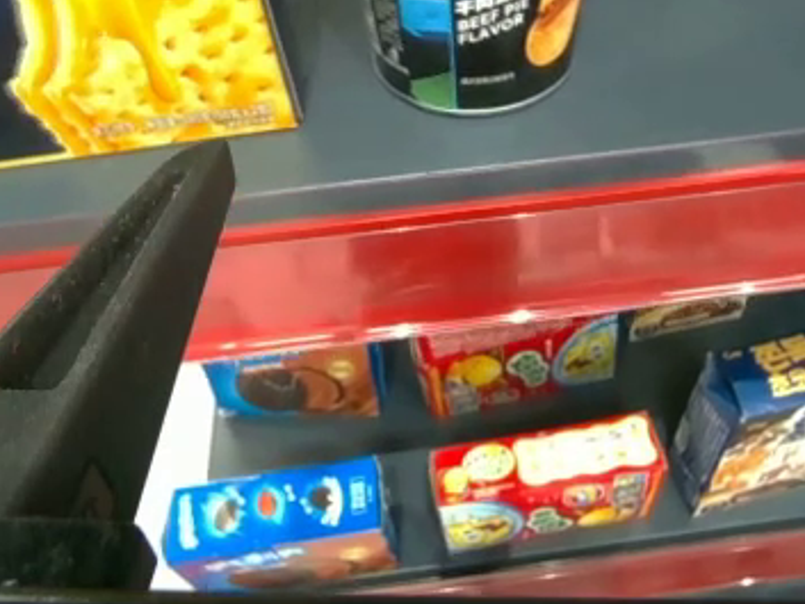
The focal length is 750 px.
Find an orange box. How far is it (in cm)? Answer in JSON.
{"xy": [525, 486], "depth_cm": 45.4}
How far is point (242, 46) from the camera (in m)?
0.20
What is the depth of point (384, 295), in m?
0.21
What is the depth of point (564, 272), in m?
0.21
